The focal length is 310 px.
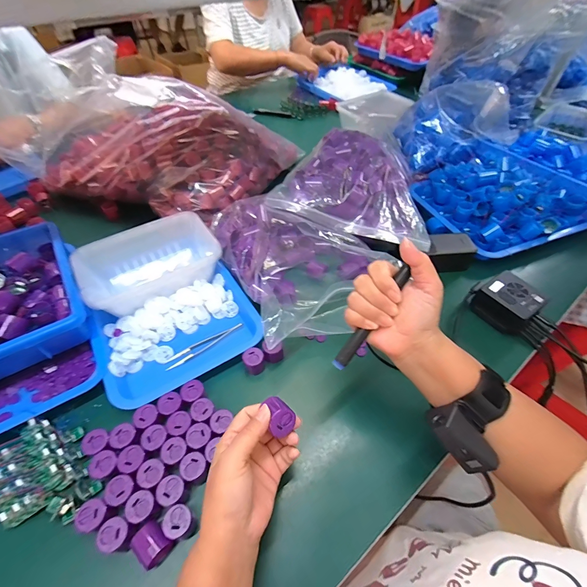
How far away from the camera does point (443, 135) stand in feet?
2.334

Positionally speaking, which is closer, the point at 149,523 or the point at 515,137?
the point at 149,523

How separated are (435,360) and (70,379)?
476 millimetres

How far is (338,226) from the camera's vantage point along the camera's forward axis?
0.558 meters

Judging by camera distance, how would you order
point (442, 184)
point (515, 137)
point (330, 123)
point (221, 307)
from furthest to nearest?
1. point (330, 123)
2. point (515, 137)
3. point (442, 184)
4. point (221, 307)

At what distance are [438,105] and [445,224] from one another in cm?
30.9

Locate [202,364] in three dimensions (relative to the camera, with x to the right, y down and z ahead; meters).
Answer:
(-0.131, 0.103, 0.448)

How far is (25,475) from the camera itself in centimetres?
35.2

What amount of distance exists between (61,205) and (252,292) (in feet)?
1.810

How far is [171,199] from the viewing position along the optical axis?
1.990 ft

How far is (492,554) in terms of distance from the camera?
0.231 m

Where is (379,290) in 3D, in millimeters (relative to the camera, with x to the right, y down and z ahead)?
(87, -3, 311)

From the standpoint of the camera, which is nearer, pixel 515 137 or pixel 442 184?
pixel 442 184

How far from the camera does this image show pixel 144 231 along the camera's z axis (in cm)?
55.2

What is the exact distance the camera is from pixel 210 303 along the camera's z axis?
1.665ft

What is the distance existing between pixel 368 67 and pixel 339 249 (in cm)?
112.6

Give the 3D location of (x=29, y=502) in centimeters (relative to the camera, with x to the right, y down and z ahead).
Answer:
(-28.6, 22.6, 33.7)

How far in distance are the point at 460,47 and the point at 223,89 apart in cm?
93.2

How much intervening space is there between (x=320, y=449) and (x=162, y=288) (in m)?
0.339

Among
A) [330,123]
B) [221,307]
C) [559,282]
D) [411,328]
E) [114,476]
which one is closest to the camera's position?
[411,328]

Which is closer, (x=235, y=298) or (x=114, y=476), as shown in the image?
(x=114, y=476)

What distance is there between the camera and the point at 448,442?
0.924 feet

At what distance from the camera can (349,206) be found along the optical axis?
56.9 centimetres
